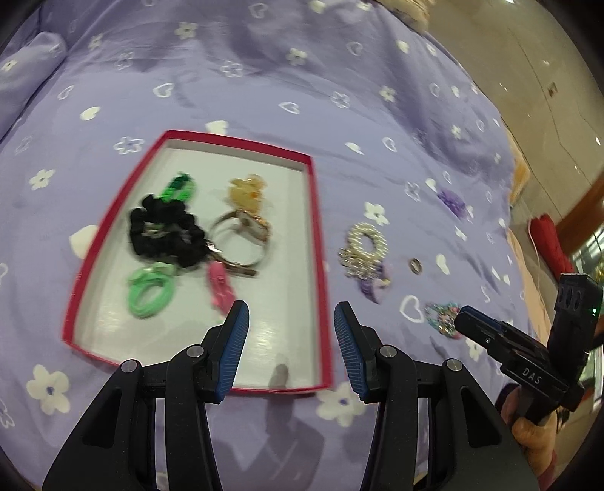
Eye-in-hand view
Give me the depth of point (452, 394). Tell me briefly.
Looks like 1.8 inches.
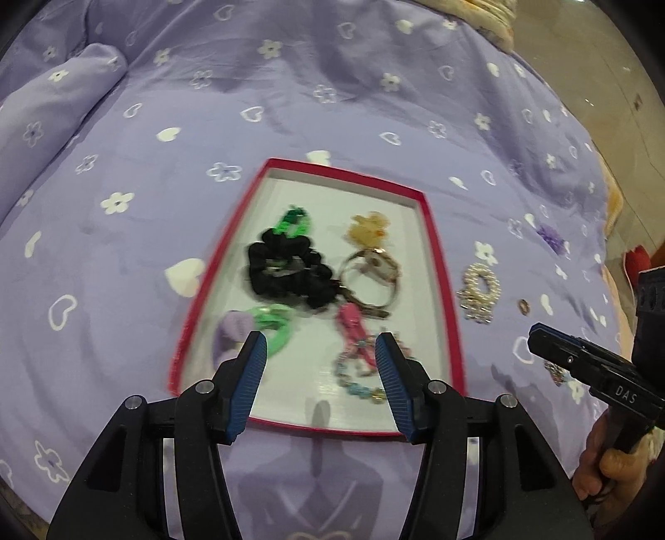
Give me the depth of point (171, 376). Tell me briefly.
Looks like 5.4 inches.
